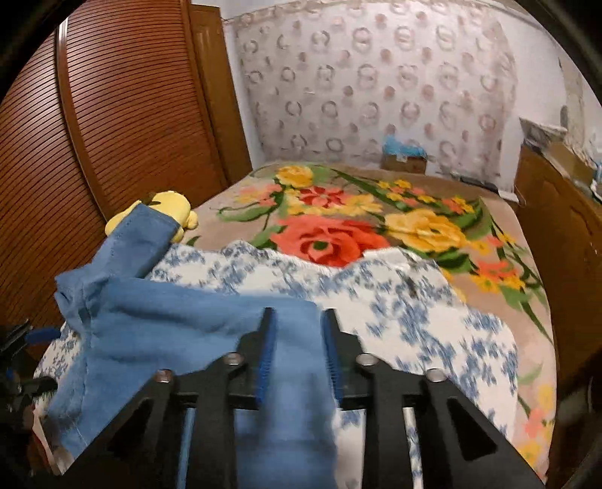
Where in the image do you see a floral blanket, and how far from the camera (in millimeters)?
(376, 226), 794 millimeters

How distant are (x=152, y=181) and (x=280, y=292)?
91.0 centimetres

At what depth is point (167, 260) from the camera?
0.374 m

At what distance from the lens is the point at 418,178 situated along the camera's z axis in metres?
1.057

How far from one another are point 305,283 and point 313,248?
0.440 meters

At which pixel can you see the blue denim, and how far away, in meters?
[196,331], 0.182 meters

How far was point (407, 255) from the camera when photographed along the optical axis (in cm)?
63.2

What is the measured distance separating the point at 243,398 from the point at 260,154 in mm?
2337

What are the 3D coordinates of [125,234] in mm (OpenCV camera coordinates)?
(-345, -49, 386)

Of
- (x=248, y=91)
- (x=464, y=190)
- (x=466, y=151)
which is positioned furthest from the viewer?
(x=248, y=91)

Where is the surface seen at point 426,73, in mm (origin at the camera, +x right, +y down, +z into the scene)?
(886, -1270, 1073)

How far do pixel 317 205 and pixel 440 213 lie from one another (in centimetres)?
50.7

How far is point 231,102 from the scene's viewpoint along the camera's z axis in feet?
5.585

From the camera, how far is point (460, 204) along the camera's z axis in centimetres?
84.6

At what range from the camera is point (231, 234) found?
82.4cm

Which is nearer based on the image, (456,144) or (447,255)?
(447,255)

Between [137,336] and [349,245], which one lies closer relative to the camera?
[137,336]

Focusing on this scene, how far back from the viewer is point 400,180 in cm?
105.1

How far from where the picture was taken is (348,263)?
66.2cm

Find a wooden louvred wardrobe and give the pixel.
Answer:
[113, 113]
